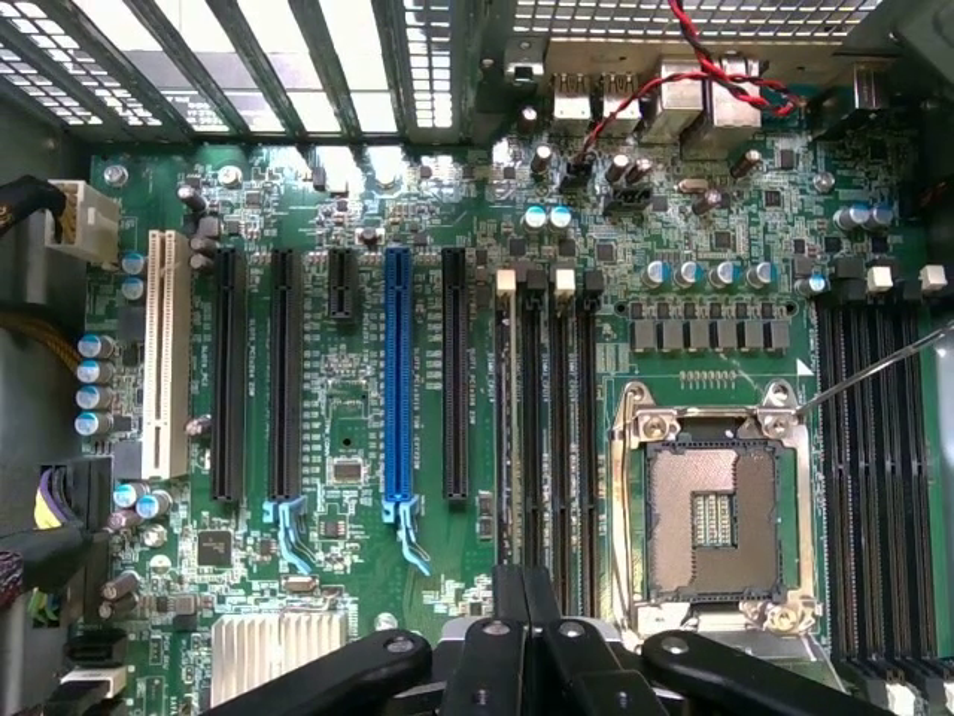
(1) Is the bare CPU socket's width bigger than 10 centimeters?
Solution: Nope
(2) Find the distance between the bare CPU socket and the camera.
Solution: Looks like 22 centimeters.
